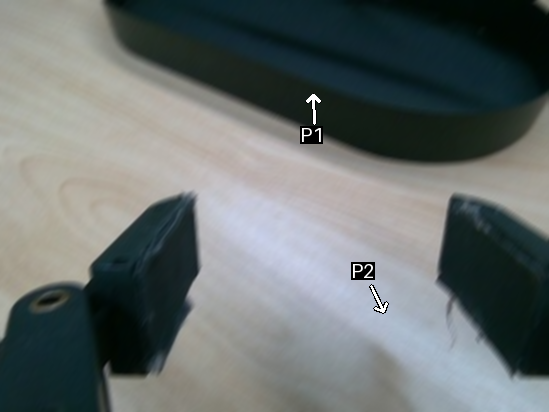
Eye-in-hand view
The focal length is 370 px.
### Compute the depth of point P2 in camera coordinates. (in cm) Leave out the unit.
13.0

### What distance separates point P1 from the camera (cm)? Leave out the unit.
17.2

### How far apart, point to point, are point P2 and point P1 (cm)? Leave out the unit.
10.0

